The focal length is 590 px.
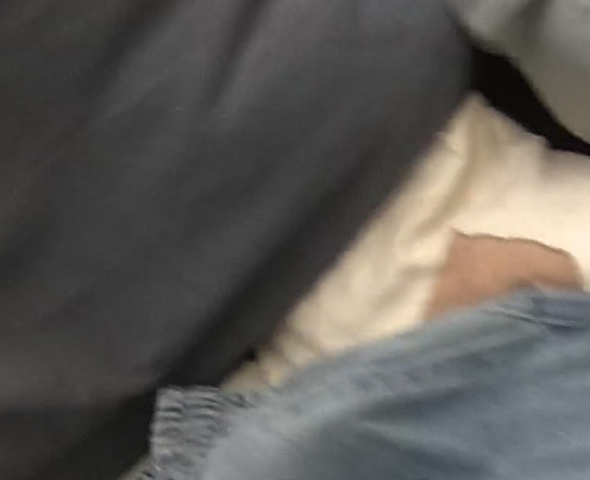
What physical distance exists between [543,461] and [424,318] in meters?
0.08

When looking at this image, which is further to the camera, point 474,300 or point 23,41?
point 474,300

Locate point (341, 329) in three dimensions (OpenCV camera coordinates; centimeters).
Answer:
(2.0, 4.0, 25.4)

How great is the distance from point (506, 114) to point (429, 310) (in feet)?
0.53

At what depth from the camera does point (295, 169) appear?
26.6 cm

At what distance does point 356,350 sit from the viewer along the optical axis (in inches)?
9.40

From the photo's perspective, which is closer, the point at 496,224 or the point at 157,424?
the point at 157,424

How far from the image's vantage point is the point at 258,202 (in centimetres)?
26.1

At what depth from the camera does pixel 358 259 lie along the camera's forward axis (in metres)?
0.29

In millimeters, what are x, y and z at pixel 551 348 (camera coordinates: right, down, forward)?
(111, 45, 230)

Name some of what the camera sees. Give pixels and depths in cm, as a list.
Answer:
- large dark grey garment [45, 120]: 21.5 cm

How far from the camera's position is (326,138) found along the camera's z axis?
0.27 meters

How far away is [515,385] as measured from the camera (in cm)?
22.6

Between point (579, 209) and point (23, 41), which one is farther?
point (579, 209)

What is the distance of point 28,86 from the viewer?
0.21 meters

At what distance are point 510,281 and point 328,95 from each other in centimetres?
12.1

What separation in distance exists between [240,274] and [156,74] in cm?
9.8

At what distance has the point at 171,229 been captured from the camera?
246mm
